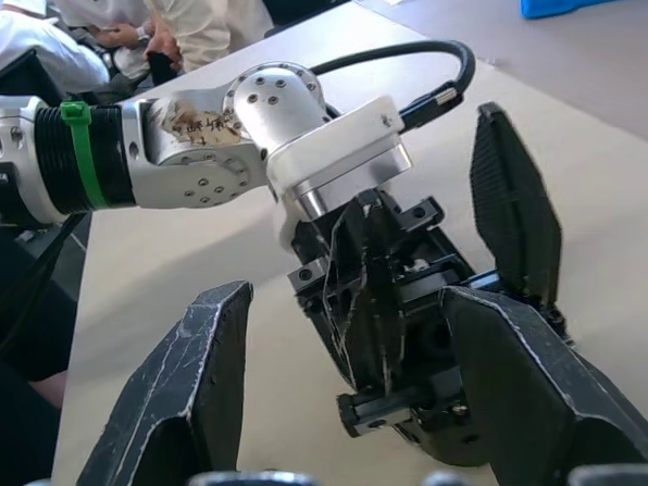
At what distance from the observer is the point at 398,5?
558 mm

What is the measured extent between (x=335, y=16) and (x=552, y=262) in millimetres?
602

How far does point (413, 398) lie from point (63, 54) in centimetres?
136.4

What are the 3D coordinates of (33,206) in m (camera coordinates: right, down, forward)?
(-0.157, -0.020, 0.225)

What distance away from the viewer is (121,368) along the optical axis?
25.2cm

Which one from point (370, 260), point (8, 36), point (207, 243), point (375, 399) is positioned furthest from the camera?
point (8, 36)

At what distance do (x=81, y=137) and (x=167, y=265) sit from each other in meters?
0.12

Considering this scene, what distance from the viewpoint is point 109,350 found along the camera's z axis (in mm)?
265

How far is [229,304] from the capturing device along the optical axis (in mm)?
81

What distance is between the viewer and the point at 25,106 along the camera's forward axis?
0.698 ft

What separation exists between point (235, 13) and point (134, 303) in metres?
1.07

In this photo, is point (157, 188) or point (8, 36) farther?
point (8, 36)

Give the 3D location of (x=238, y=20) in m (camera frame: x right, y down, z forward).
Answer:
(-0.231, -0.604, 1.138)

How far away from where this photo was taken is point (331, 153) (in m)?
0.14

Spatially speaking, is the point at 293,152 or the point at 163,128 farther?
the point at 163,128

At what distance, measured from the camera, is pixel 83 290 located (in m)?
0.32

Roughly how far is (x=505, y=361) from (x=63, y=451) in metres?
0.24

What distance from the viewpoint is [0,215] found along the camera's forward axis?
229mm

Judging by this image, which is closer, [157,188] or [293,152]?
[293,152]

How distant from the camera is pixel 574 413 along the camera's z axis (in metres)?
0.06

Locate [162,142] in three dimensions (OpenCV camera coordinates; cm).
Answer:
(-8.6, -5.3, 22.4)

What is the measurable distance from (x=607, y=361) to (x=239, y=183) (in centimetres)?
19.2

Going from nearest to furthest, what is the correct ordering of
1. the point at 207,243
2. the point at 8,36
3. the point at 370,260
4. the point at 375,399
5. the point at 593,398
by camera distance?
the point at 593,398 < the point at 370,260 < the point at 375,399 < the point at 207,243 < the point at 8,36
